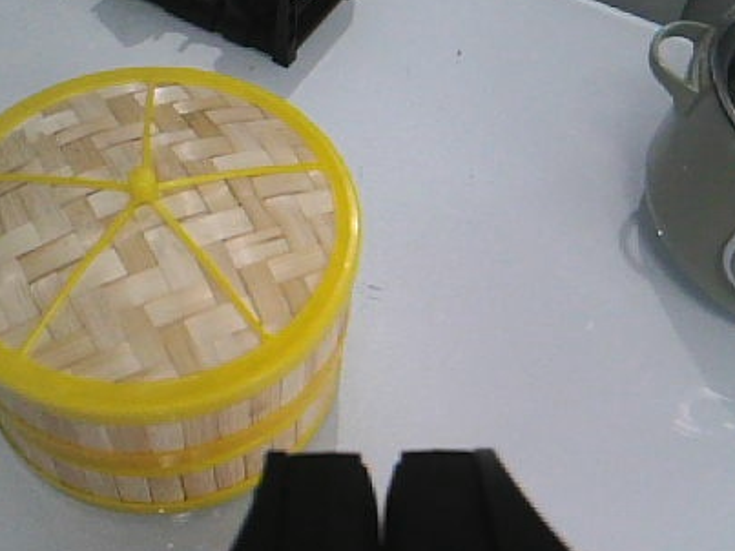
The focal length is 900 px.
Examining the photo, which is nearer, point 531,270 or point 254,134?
point 254,134

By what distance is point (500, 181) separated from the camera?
69.9 cm

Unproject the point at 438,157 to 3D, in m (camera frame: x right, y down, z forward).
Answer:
(0.056, -0.093, 0.706)

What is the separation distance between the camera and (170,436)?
44.0 cm

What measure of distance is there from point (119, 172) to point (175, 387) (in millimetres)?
119

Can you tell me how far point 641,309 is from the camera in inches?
25.26

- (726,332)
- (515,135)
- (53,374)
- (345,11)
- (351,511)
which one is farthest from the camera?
(345,11)

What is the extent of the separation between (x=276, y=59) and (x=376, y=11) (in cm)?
11.8

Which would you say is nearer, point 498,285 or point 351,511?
point 351,511

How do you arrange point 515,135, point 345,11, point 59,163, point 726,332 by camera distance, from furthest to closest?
point 345,11 > point 515,135 > point 726,332 > point 59,163

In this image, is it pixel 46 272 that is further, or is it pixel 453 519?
pixel 46 272

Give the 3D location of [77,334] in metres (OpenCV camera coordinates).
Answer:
(-0.135, 0.028, 0.420)

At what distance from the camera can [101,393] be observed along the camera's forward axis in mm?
411

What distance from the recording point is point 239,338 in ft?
1.41

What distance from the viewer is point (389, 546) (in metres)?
0.10

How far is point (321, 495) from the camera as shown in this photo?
106 millimetres

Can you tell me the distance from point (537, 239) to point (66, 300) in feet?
1.20

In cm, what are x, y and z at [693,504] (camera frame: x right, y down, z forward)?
(20.3, 14.2, 56.0)

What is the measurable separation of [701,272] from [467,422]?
19.3cm

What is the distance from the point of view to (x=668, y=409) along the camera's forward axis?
59.7cm

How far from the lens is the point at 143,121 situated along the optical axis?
48.7 centimetres

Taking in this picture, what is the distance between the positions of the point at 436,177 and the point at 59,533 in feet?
1.21

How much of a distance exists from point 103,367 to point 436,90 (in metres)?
0.43
